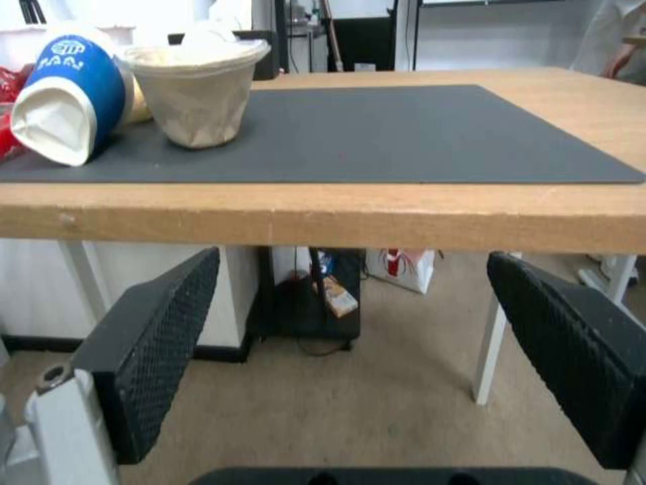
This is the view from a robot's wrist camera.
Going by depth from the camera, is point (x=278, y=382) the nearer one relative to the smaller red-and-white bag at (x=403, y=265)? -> Yes.
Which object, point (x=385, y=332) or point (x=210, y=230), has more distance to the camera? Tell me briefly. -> Point (x=385, y=332), by depth.
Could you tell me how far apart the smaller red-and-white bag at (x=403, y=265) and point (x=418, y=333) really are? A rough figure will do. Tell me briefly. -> Straight line: 24 cm.
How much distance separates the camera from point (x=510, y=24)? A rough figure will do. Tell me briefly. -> About 253 cm from the camera.
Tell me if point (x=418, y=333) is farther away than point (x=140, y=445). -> Yes.
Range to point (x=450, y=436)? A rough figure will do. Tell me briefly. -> Roughly 92 cm.
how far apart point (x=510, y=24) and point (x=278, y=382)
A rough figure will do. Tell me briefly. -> My estimate is 271 cm.
